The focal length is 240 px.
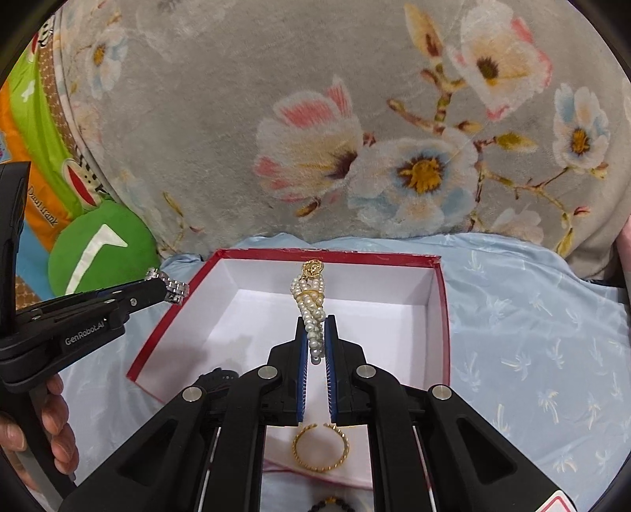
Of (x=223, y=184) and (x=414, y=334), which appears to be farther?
(x=223, y=184)

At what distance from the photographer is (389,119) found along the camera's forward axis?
0.890 feet

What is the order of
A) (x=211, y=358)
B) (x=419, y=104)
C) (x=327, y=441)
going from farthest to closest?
(x=211, y=358) > (x=419, y=104) > (x=327, y=441)

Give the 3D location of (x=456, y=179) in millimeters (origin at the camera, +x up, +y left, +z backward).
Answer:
(130, -211, -311)

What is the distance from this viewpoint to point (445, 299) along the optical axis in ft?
0.720

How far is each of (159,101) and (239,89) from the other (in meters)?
0.156

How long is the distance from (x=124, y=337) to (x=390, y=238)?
567mm

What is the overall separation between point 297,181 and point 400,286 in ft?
0.726

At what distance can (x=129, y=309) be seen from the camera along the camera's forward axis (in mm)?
118

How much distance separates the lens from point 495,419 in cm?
17.9

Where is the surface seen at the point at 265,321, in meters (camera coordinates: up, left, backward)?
(-0.086, 0.077, -0.355)

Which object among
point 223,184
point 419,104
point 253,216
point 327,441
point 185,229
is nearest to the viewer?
point 327,441

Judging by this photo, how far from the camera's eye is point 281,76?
240mm

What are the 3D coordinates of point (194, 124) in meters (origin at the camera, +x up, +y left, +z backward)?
(0.222, 0.194, -0.305)

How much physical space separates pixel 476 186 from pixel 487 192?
24 mm

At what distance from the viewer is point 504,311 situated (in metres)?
0.272

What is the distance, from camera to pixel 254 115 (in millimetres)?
288

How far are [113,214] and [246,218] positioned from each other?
0.408 meters

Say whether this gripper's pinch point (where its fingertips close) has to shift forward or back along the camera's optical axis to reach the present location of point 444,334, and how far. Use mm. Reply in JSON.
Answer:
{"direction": "forward", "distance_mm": 71}

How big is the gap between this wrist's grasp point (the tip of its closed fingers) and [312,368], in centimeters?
17.9

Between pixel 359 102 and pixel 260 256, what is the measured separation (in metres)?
0.255

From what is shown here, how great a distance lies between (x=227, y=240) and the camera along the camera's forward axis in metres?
0.499

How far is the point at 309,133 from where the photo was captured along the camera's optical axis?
11.91 inches

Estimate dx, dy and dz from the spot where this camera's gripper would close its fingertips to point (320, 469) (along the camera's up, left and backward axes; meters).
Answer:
(-0.172, -0.002, -0.055)

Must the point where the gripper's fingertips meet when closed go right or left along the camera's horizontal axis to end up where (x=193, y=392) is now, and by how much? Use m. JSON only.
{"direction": "left", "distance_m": 0.038}

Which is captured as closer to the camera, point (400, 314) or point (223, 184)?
point (400, 314)

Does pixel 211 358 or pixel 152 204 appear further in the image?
pixel 152 204
